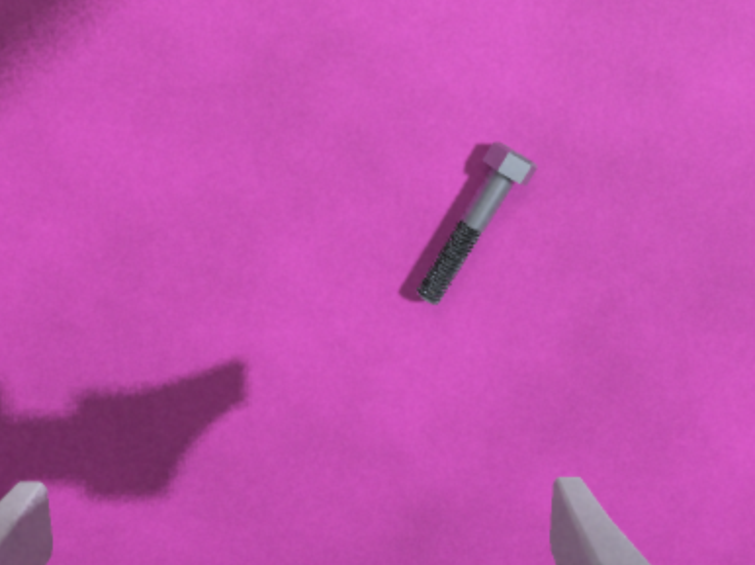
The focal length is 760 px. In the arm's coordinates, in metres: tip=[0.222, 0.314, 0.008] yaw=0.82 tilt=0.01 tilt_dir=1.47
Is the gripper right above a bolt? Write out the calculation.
Bolt: at (476, 217)
Spot straight below the gripper: (328, 286)
Error right in the image ≈ 0.040 m
Error up in the image ≈ 0.023 m
Image right, in the arm's axes = (cos(yaw), sin(yaw)) = (cos(0.82), sin(0.82)) = (0.682, 0.731)
Image up, in the arm's axes = (-sin(yaw), cos(yaw)) = (-0.731, 0.682)
Move = error right * image right + error up * image up = 0.040 * (0.682, 0.731) + 0.023 * (-0.731, 0.682) = (0.010, 0.045) m
New position = tip + move = (0.222, 0.314) + (0.010, 0.045) = (0.232, 0.359) m
Distance to move = sqrt(0.010^2 + 0.045^2) = 0.046 m
Lined up (within 0.02 m)? 0.046 >= 0.02, so no
